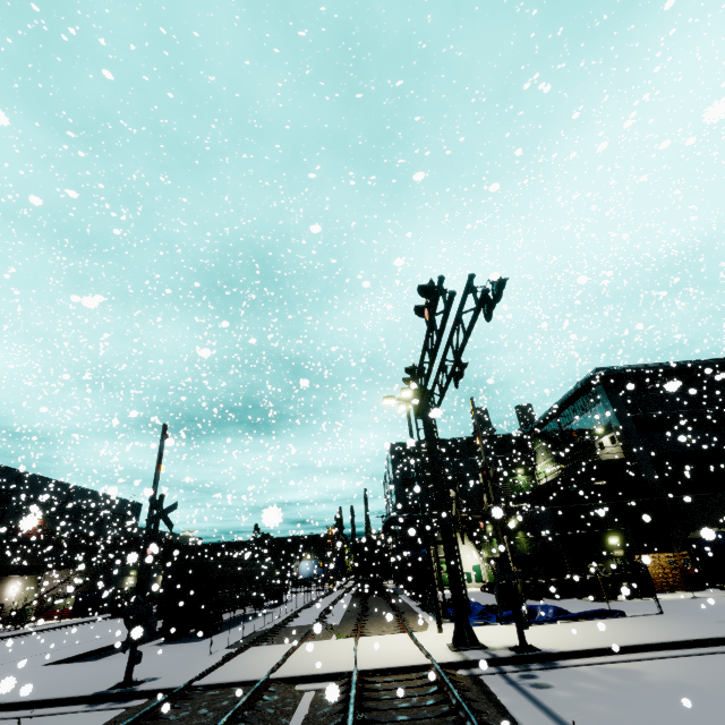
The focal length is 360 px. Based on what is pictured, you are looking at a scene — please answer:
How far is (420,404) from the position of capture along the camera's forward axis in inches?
553

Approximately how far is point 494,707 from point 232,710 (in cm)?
526

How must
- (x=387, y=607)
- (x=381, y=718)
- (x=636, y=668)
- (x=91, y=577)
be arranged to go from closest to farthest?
(x=381, y=718) → (x=636, y=668) → (x=387, y=607) → (x=91, y=577)

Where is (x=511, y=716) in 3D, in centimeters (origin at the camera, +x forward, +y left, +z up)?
(686, -282, -670)

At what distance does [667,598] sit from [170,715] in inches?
901

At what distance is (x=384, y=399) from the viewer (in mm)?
18312

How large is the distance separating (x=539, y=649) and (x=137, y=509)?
228 feet

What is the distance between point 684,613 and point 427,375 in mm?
13538

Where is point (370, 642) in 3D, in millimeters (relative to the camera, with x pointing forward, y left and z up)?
(13219, -310, -10224)

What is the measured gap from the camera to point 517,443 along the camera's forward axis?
140ft

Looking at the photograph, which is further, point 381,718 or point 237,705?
point 237,705

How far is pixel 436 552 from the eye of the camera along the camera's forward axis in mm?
12945

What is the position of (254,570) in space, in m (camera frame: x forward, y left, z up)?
(29.41, 8.78, -16.86)

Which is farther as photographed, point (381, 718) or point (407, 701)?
point (407, 701)

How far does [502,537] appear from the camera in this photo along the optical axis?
36.9 ft

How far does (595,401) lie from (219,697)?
102 ft

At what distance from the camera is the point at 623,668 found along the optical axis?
898 cm

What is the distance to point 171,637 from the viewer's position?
2105 cm

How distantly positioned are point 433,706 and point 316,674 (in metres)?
3.85

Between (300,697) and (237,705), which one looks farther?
(300,697)

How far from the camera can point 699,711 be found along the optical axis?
6402 mm

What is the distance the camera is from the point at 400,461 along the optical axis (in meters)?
42.0

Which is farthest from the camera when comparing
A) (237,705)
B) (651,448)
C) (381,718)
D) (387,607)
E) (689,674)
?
(651,448)
